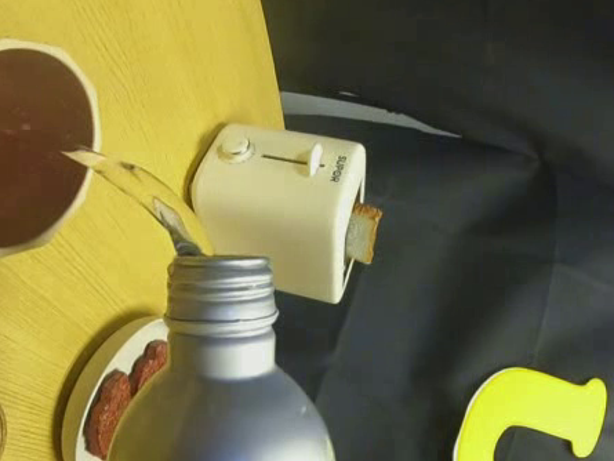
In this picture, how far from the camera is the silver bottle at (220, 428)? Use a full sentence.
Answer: The camera is separated from the silver bottle at (220, 428) by 8.7 cm.
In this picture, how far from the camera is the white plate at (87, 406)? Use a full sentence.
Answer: The camera is separated from the white plate at (87, 406) by 28.2 cm.
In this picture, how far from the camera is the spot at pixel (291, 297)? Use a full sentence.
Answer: The camera is separated from the spot at pixel (291, 297) by 72.4 cm.
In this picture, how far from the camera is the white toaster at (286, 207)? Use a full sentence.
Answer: The camera is separated from the white toaster at (286, 207) by 40.6 cm.
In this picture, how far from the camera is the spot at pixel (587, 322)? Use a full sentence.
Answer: The camera is separated from the spot at pixel (587, 322) by 71.9 cm.
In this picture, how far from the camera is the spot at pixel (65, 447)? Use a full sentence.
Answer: The camera is separated from the spot at pixel (65, 447) by 27.8 cm.
